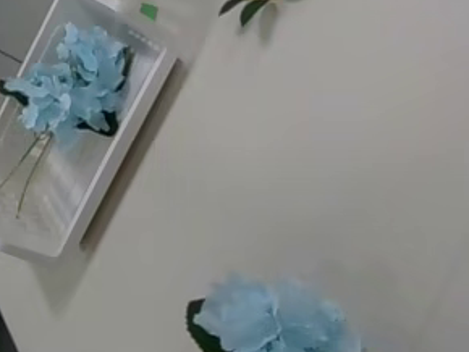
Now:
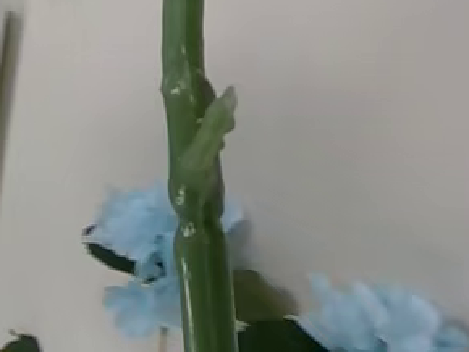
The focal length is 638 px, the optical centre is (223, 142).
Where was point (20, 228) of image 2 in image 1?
[117, 268]
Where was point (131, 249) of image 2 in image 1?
[238, 347]
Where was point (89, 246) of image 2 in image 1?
[190, 323]
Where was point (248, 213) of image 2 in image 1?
[367, 351]
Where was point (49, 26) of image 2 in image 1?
[214, 85]
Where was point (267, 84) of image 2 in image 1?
[433, 223]
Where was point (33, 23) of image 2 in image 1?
[199, 77]
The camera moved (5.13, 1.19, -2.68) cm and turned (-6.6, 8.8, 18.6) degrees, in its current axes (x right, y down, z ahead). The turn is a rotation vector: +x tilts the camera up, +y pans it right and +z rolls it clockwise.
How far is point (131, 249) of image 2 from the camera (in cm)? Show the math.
In image 1: (238, 347)
Lens distortion: small
With the camera's turn undone = (238, 347) rotated by (6.6, -8.8, -18.6) degrees = (194, 270)
Disparity in x = 194 - 131 = 63 px
Pixels from centre = 194 - 223 = -29 px
Depth = (focal length * move right - pixels from centre * move ahead) / disparity = (638 * 5.13 - (-29) * (-2.68)) / 63 = (3272.94 - 77.72) / 63 = 3195.22 / 63 = 50.7 cm
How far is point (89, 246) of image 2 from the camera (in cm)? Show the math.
In image 1: (190, 323)
Lens distortion: small
With the camera's turn undone = (190, 323) rotated by (6.6, -8.8, -18.6) degrees = (142, 265)
Disparity in x = 142 - 89 = 53 px
Pixels from centre = 142 - 223 = -81 px
Depth = (focal length * move right - pixels from centre * move ahead) / disparity = (638 * 5.13 - (-81) * (-2.68)) / 53 = (3272.94 - 217.08) / 53 = 3055.86 / 53 = 57.7 cm
